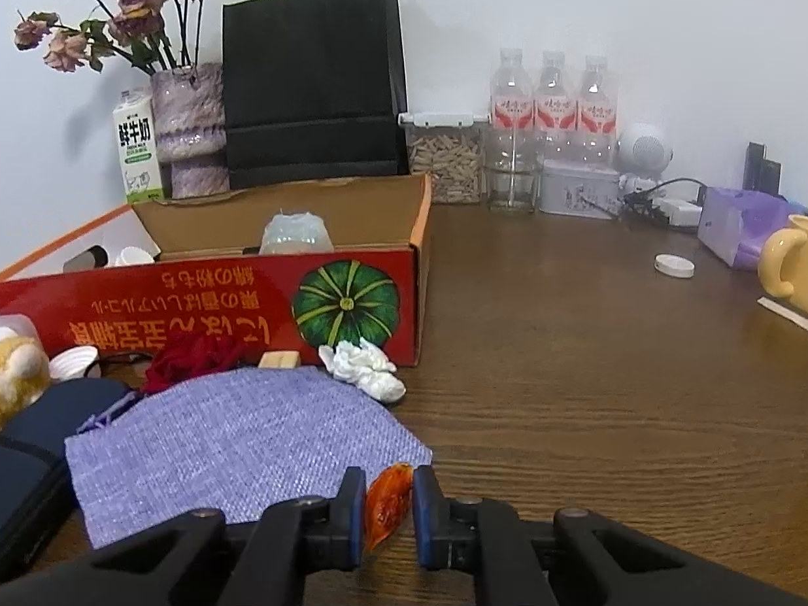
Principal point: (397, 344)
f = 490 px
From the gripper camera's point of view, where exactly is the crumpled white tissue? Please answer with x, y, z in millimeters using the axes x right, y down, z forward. (-12, 5, 243)
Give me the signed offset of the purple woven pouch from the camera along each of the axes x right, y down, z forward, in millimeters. (-62, 37, 201)
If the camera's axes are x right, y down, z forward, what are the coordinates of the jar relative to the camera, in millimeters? (75, -277, 622)
